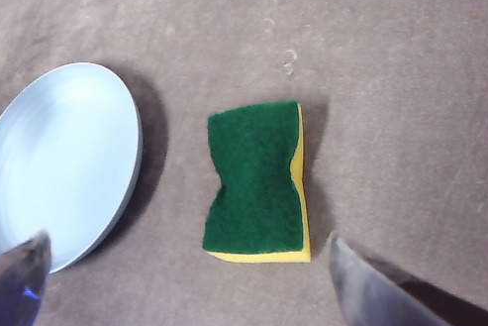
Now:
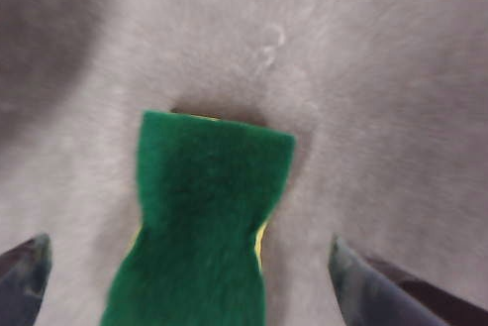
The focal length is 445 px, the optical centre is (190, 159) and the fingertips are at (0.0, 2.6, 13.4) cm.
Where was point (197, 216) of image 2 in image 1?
[244, 162]
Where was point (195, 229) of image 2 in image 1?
[245, 171]
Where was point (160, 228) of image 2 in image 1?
[228, 179]
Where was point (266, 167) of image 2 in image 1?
[282, 123]
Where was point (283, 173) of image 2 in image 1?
[294, 124]
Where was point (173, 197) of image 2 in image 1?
[230, 158]
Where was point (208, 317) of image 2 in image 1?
[263, 219]
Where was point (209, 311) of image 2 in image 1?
[262, 215]
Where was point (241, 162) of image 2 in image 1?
[265, 124]
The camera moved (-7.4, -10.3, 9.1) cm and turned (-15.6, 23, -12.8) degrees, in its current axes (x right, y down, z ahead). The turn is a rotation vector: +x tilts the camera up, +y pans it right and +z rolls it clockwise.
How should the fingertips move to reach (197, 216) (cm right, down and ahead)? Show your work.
Same point in image 1: (244, 162)
Lens distortion: small
With the camera's turn undone = (244, 162) rotated by (15.6, -23, 12.8) degrees = (73, 27)
Parallax in y = 27 − 216 = -189 px
Pixels from centre = 27 − 159 = -132 px
Depth = (focal length × move down − pixels from centre × move ahead) ÷ parallax = (445 × (-10.3) − (-132) × 9.1) ÷ (-189) = (-4583.5 − (-1201.2)) ÷ (-189) = -3382.3 ÷ (-189) = 17.9 cm
Right of the camera = (x − centre x) × depth ÷ focal length = (197 − 190) × 17.9 ÷ 445 = 0.3 cm
Down from the camera = (y − centre y) × depth ÷ focal length = (216 − 159) × 17.9 ÷ 445 = 2.3 cm
From the fingertips = (right, down, depth) − fingertips = (0.3, 2.3, 17.9) − (0.0, 2.6, 13.4) = (0.3, -0.3, 4.5) cm
Between the fingers? no
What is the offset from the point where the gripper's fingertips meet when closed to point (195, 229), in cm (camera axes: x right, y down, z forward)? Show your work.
Same point in image 1: (245, 171)
Lens distortion: small
With the camera's turn undone = (245, 171) rotated by (15.6, -23, 12.8) degrees = (72, 37)
Parallax in y = 37 − 229 = -192 px
Pixels from centre = 37 − 159 = -122 px
Depth = (focal length × move down − pixels from centre × move ahead) ÷ parallax = (445 × (-10.3) − (-122) × 9.1) ÷ (-192) = (-4583.5 − (-1110.2)) ÷ (-192) = -3473.3 ÷ (-192) = 18.1 cm
Right of the camera = (x − centre x) × depth ÷ focal length = (195 − 190) × 18.1 ÷ 445 = 0.2 cm
Down from the camera = (y − centre y) × depth ÷ focal length = (229 − 159) × 18.1 ÷ 445 = 2.8 cm
From the fingertips = (right, down, depth) − fingertips = (0.2, 2.8, 18.1) − (0.0, 2.6, 13.4) = (0.2, 0.2, 4.7) cm
Between the fingers? no
